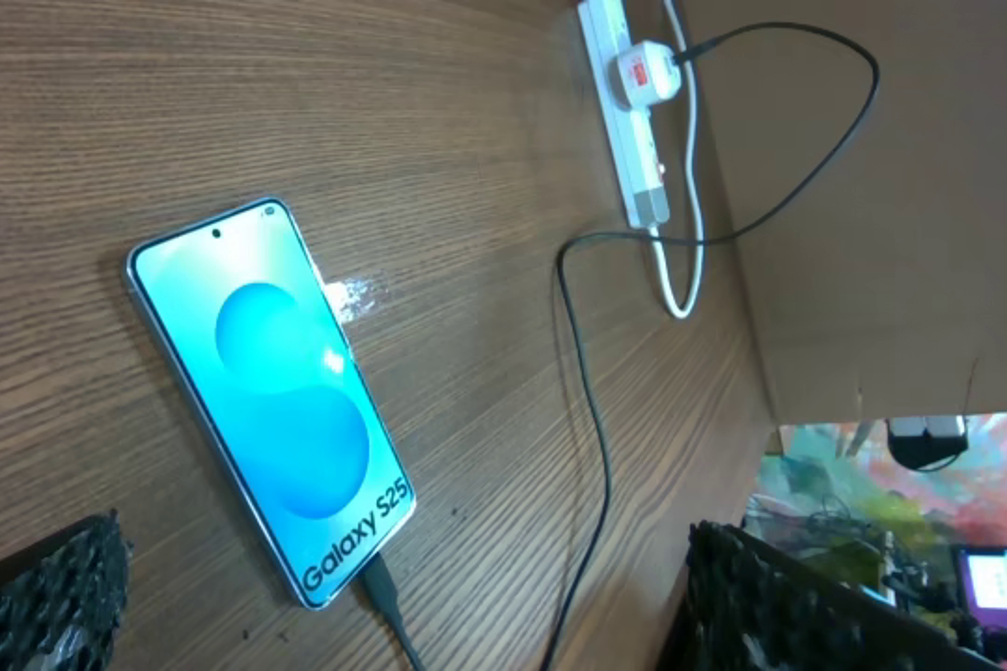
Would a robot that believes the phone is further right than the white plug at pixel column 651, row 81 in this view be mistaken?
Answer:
yes
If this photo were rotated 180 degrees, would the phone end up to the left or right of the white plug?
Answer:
right
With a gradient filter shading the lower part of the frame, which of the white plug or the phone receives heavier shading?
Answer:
the phone
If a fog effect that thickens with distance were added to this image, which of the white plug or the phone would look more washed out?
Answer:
the white plug
